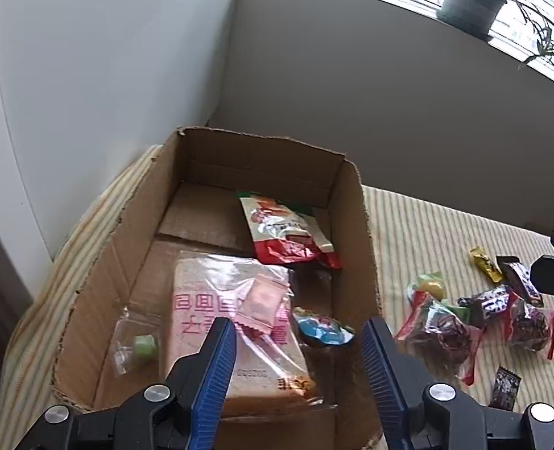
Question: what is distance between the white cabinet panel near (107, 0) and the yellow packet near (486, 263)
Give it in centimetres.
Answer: roughly 43.8cm

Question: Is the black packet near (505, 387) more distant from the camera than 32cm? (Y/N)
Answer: N

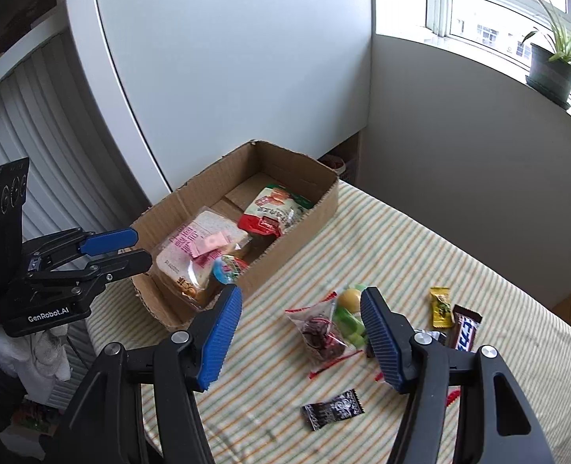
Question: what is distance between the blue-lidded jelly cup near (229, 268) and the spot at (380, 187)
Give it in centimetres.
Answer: roughly 74.6cm

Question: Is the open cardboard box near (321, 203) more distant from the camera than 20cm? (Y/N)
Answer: Y

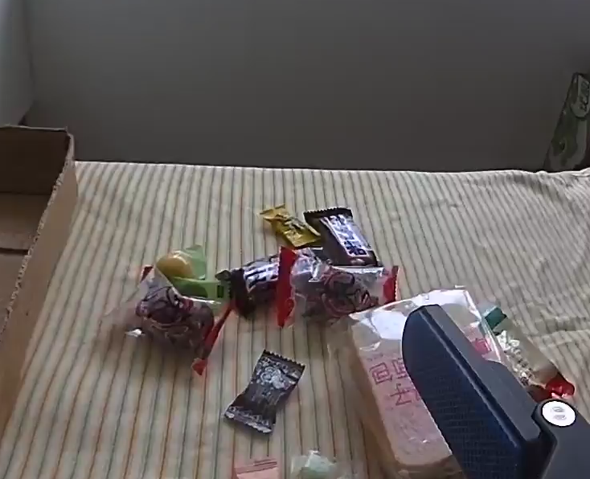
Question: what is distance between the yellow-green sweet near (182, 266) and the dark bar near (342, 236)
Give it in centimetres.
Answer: roughly 12.4cm

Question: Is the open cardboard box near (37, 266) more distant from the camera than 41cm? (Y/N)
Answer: N

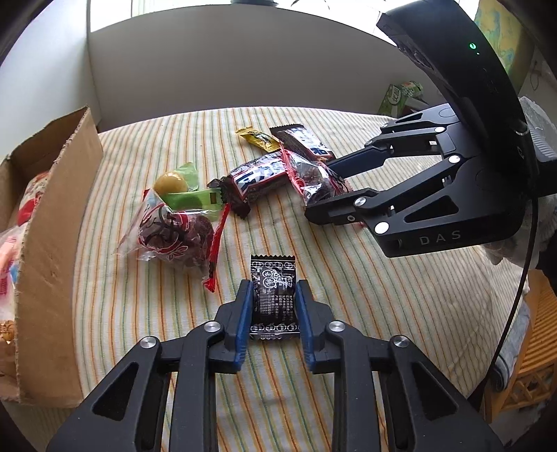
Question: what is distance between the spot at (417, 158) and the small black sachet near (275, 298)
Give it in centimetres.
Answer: roughly 30.6cm

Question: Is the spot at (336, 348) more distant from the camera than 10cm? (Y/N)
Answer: N

